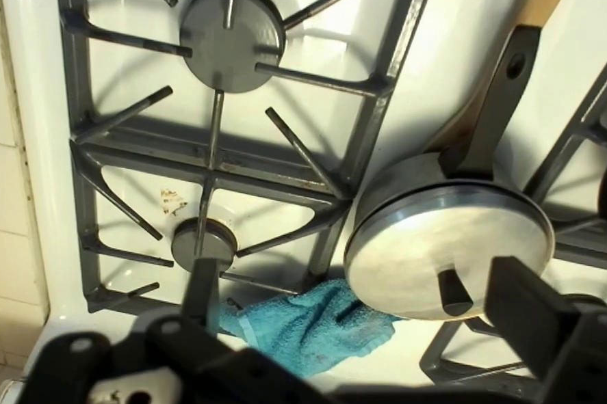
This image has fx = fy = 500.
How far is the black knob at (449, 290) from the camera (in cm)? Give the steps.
Physical span ≈ 3.5 cm
Edges: (440, 272), (463, 314)
Span in pixels = √((463 - 440)² + (314 - 272)²) = 48 px
Distance from the camera = focal length · physical span / span in pixels = 500 · 3.5 / 48 = 36.5 cm
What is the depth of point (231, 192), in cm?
50.1
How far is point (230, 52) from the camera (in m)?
0.386
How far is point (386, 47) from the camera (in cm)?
38.0
